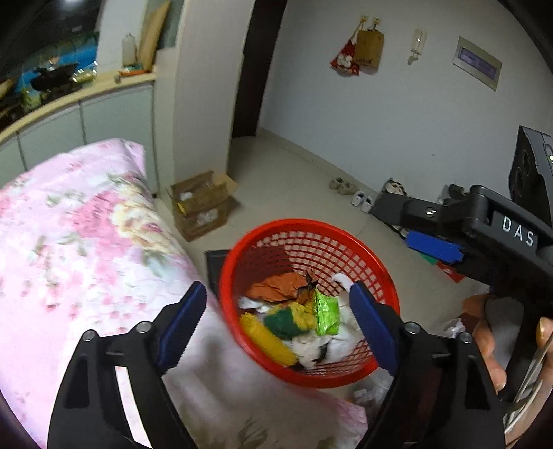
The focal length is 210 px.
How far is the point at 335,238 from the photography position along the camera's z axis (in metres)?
0.285

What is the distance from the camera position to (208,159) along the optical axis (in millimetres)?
1012

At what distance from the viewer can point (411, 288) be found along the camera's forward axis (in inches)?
43.90

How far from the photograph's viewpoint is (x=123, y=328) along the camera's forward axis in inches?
4.60

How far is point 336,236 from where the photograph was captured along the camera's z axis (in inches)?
11.16

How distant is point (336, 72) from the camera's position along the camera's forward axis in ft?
4.623

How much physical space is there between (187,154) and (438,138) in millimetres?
1676

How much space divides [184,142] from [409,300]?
147.0 centimetres

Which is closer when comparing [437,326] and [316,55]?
[437,326]

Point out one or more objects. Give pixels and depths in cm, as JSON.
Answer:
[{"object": "red basket", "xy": [377, 266], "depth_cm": 25.6}]

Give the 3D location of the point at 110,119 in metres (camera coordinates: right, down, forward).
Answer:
(-0.778, -0.515, 0.671)

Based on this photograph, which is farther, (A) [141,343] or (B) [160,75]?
(B) [160,75]

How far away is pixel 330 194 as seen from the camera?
5.408 feet

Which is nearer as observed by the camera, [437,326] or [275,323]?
[275,323]

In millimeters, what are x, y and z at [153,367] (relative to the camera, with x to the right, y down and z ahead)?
(-39, 43, 48)

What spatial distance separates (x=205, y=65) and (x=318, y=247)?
2.773 feet

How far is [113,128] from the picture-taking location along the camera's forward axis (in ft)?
2.332

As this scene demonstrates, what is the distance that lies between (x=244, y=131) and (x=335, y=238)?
7.231ft
